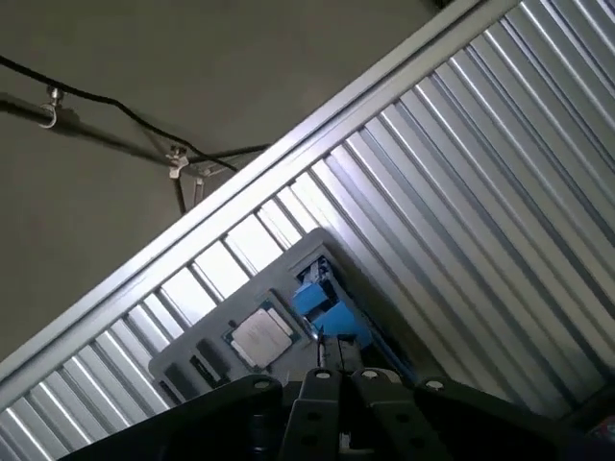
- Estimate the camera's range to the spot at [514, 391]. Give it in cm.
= 34.6
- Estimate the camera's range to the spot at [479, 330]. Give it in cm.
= 34.4
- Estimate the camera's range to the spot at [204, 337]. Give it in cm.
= 33.7
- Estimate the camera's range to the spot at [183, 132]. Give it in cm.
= 115.1
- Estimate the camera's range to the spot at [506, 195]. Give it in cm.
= 34.1
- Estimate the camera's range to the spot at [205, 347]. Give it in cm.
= 32.8
